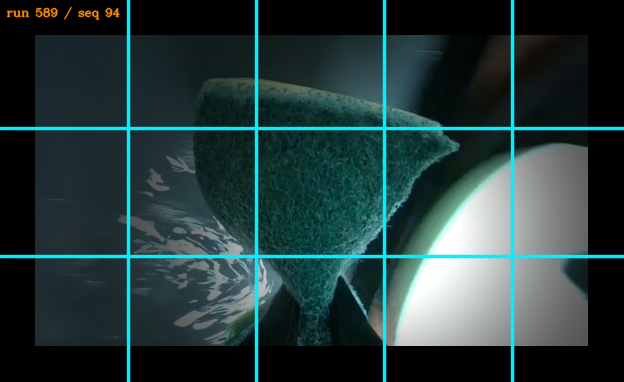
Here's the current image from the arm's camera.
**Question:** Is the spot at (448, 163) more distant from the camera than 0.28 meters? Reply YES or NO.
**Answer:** NO

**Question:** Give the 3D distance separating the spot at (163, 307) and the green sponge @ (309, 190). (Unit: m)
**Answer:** roughly 0.13 meters

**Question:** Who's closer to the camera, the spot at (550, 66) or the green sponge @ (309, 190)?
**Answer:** the green sponge @ (309, 190)

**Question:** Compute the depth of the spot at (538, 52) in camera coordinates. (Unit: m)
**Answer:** roughly 0.16 meters

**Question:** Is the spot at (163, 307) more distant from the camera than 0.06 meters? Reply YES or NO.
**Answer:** YES

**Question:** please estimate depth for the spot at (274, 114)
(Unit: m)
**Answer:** roughly 0.07 meters

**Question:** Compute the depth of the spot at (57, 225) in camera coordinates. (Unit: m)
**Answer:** roughly 0.12 meters

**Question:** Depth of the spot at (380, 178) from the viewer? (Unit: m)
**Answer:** roughly 0.07 meters

